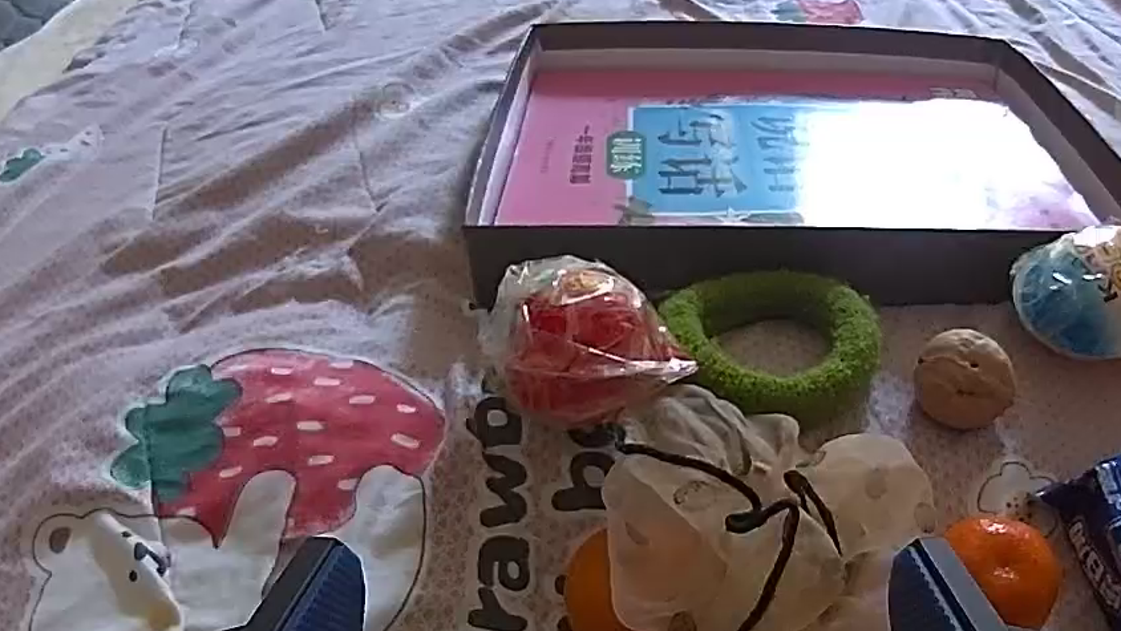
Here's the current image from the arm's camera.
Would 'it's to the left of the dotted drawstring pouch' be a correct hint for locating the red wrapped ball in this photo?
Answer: Yes
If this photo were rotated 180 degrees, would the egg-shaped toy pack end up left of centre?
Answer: Yes
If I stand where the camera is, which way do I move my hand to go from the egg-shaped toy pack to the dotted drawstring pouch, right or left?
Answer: Left
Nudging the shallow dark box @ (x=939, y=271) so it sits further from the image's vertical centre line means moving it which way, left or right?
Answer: Right
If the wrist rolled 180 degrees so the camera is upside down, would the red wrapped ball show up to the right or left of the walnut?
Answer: Right
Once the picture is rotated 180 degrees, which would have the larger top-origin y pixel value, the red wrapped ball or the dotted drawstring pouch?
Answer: The red wrapped ball
